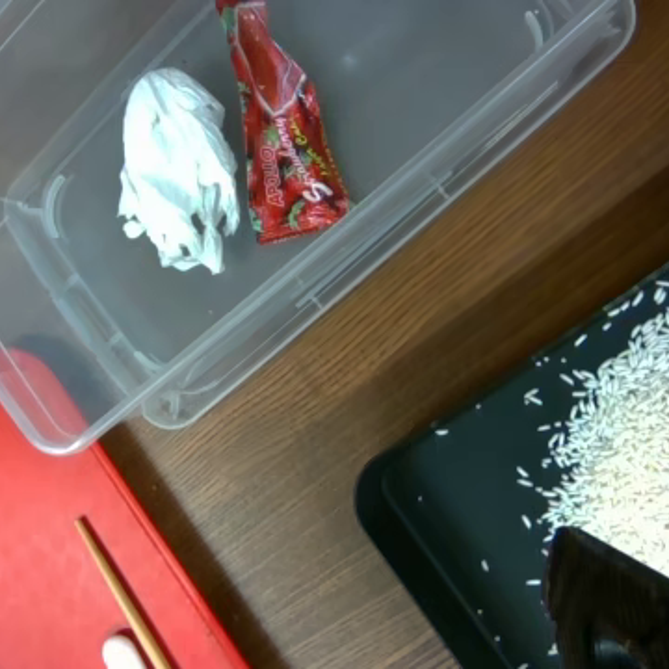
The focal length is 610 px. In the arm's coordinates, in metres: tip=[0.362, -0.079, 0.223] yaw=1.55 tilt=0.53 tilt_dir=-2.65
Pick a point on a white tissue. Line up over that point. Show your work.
White tissue: pixel (179, 160)
Where the gripper would land: (379, 412)
Offset right in the image ~ -0.100 m
Offset up in the image ~ 0.131 m
Image right, in the arm's axes = (cos(yaw), sin(yaw)) = (cos(1.55), sin(1.55)) = (0.021, 1.000)
Image up, in the arm's axes = (-sin(yaw), cos(yaw)) = (-1.000, 0.021)
Move = offset right * image right + offset up * image up = -0.100 * (0.021, 1.000) + 0.131 * (-1.000, 0.021) = (-0.133, -0.097) m
Target = tip + move = (0.362, -0.079) + (-0.133, -0.097) = (0.229, -0.176) m
Distance to move = sqrt((-0.133)**2 + (-0.097)**2) = 0.165 m
Already lined up (within 0.02 m)? 0.165 >= 0.02, so no
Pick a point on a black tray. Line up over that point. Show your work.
Black tray: pixel (443, 502)
Where the gripper would land: (379, 412)
Offset right in the image ~ 0.033 m
Offset up in the image ~ -0.044 m
Image right, in the arm's axes = (cos(yaw), sin(yaw)) = (cos(1.55), sin(1.55)) = (0.021, 1.000)
Image up, in the arm's axes = (-sin(yaw), cos(yaw)) = (-1.000, 0.021)
Move = offset right * image right + offset up * image up = 0.033 * (0.021, 1.000) + (-0.044) * (-1.000, 0.021) = (0.045, 0.032) m
Target = tip + move = (0.362, -0.079) + (0.045, 0.032) = (0.407, -0.047) m
Distance to move = sqrt(0.045**2 + 0.032**2) = 0.055 m
Already lined up (within 0.02 m)? 0.055 >= 0.02, so no
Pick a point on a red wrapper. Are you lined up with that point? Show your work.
Red wrapper: pixel (300, 203)
Where the gripper would land: (379, 412)
Offset right in the image ~ -0.036 m
Offset up in the image ~ 0.106 m
Image right, in the arm's axes = (cos(yaw), sin(yaw)) = (cos(1.55), sin(1.55)) = (0.021, 1.000)
Image up, in the arm's axes = (-sin(yaw), cos(yaw)) = (-1.000, 0.021)
Move = offset right * image right + offset up * image up = -0.036 * (0.021, 1.000) + 0.106 * (-1.000, 0.021) = (-0.107, -0.034) m
Target = tip + move = (0.362, -0.079) + (-0.107, -0.034) = (0.255, -0.113) m
Distance to move = sqrt((-0.107)**2 + (-0.034)**2) = 0.112 m
Lined up (within 0.02 m)? 0.112 >= 0.02, so no
